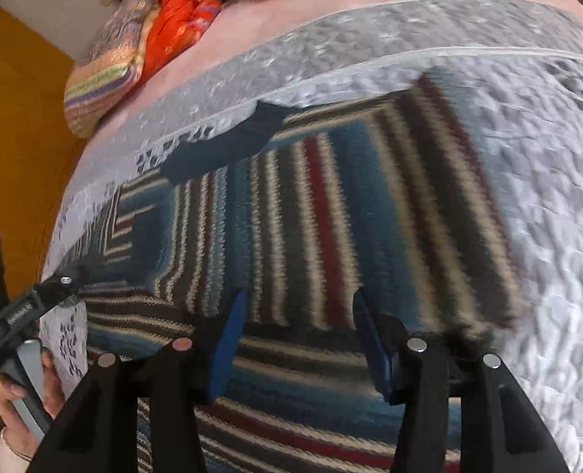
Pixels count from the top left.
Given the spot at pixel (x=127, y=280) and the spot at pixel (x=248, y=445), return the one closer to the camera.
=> the spot at pixel (x=248, y=445)
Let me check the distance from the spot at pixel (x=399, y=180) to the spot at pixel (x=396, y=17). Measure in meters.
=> around 0.259 m
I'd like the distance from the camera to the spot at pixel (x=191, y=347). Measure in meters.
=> around 0.076 m
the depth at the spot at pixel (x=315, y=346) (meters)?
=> around 0.164 m
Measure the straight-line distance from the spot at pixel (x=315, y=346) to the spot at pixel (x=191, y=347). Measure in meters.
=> around 0.106 m
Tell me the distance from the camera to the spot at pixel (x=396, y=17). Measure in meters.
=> around 0.229 m
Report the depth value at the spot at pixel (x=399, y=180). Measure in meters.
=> around 0.157 m
